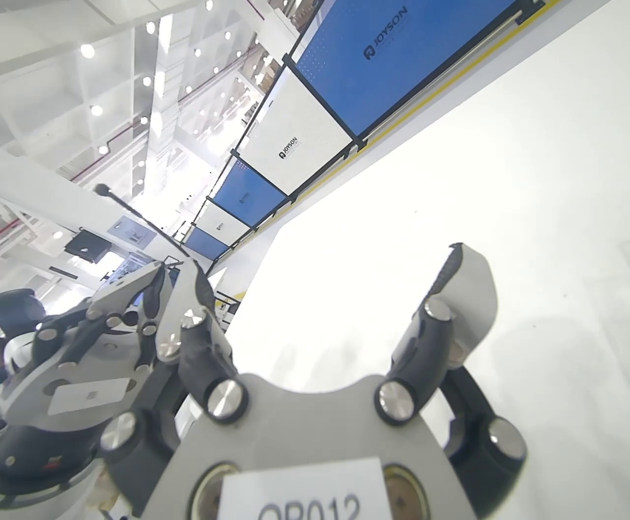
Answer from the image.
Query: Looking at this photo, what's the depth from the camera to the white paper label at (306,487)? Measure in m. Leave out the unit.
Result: 0.04
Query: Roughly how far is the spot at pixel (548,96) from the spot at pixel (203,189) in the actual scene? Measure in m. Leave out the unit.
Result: 6.31
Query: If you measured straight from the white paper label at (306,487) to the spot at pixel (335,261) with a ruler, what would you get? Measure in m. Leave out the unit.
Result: 0.36
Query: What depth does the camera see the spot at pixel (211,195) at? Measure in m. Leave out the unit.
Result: 3.62
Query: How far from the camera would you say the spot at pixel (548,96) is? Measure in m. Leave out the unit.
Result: 0.25
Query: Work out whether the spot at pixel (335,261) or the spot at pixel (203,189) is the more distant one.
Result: spot at pixel (203,189)
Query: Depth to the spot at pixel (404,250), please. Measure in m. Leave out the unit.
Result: 0.29
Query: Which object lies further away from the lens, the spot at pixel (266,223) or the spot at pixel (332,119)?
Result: spot at pixel (266,223)
